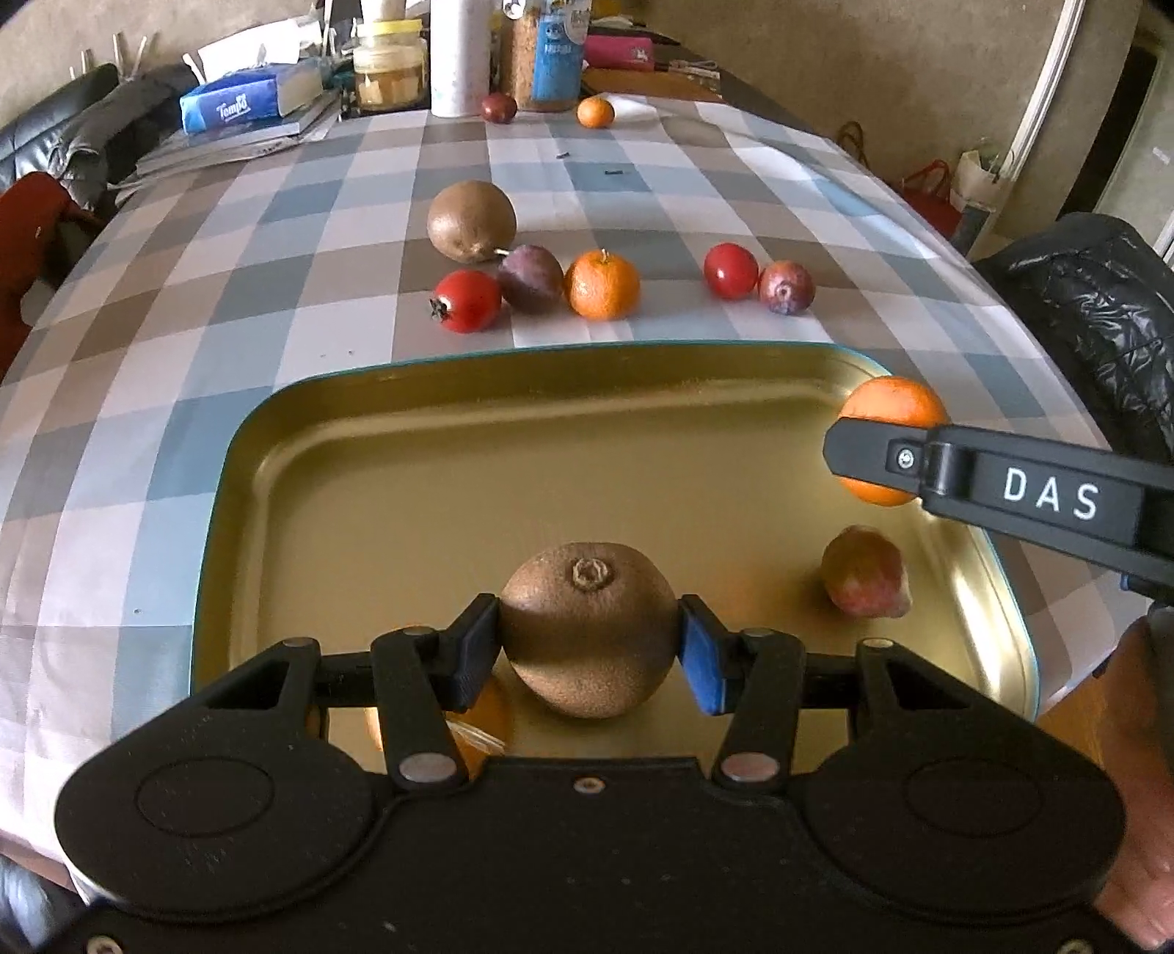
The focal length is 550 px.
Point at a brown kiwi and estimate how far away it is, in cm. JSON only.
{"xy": [587, 627], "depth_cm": 12.6}
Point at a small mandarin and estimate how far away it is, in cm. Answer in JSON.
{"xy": [594, 112], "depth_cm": 46.6}
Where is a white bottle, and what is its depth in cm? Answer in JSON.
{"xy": [459, 58], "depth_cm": 42.7}
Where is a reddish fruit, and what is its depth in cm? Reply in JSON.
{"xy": [863, 573], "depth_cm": 18.4}
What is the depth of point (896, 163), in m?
1.688
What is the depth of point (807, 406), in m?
0.266
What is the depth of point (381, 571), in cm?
19.3
